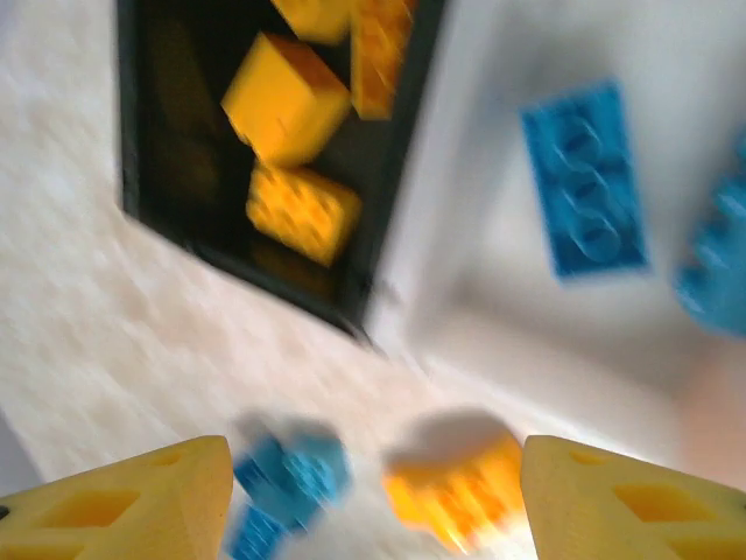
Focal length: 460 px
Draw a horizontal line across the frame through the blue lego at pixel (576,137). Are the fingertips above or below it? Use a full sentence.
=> The fingertips appear below the blue lego at pixel (576,137) in the frame.
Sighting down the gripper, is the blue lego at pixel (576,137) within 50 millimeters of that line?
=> no
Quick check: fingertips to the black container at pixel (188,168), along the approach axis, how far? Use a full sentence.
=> The approach depth from the fingertips to the black container at pixel (188,168) is about 13.8 centimeters.
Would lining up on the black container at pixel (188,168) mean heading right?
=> no
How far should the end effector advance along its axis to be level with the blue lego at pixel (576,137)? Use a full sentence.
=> The blue lego at pixel (576,137) lies ahead of the gripper tips, along the gripper axis, by 8.9 centimeters.
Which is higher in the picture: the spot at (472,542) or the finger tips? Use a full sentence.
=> The finger tips are higher in the picture.
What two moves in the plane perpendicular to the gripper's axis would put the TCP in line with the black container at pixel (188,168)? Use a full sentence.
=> In the gripper's own frame, pointing the fingers straight at the black container at pixel (188,168) calls for a shift of 8.3 centimeters to the left and 3.1 centimeters up.
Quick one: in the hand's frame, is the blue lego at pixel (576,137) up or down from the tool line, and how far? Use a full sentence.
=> For the arm to point straight at the blue lego at pixel (576,137), its up/down shift in gripper coordinates is 5.1 centimeters up.
